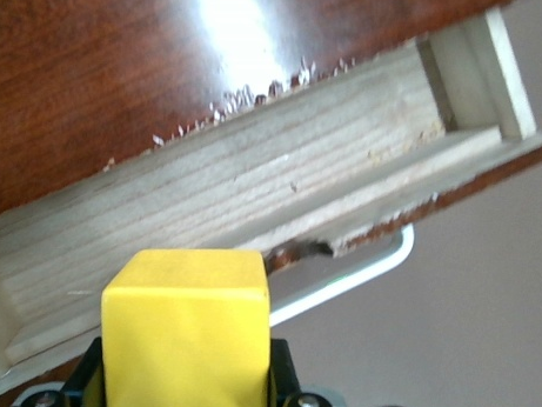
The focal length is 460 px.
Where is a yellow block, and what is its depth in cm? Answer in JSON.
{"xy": [185, 311], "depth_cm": 13.3}
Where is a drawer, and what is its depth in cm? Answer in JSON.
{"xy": [359, 148], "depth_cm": 29.1}
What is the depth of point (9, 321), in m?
0.257
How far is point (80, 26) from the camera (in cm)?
18.2
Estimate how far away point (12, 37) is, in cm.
17.9
